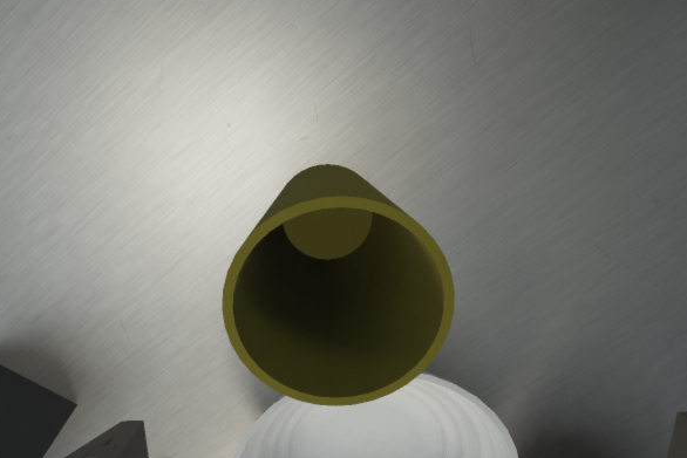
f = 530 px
What move in the plane perpendicular to the gripper's axis makes the tool tip face the spot at pixel x=270, y=79 head-on?
a: 37 mm to the right; 69 mm up
b: 37 mm to the right; 69 mm down
c: 37 mm to the left; 69 mm up
d: 37 mm to the left; 69 mm down

c

I need the approach-axis distance from the fingertips to the cup.
a: 56 mm
b: 109 mm

b

Which way is the cup from the fingertips, left or right, and how far?

10 mm to the left

What's the along-axis gap between the gripper tips and the spot at pixel x=270, y=79?
a: 138 mm
b: 69 mm
c: 17 mm
d: 34 mm

a

Is the gripper's aim off the spot at pixel x=444, y=400 by no more than 39 mm?
a: No
b: Yes

a

how much further does the gripper need to advance to be level with the spot at pixel x=444, y=400
a: 240 mm
b: 436 mm
c: 791 mm
d: 132 mm

d

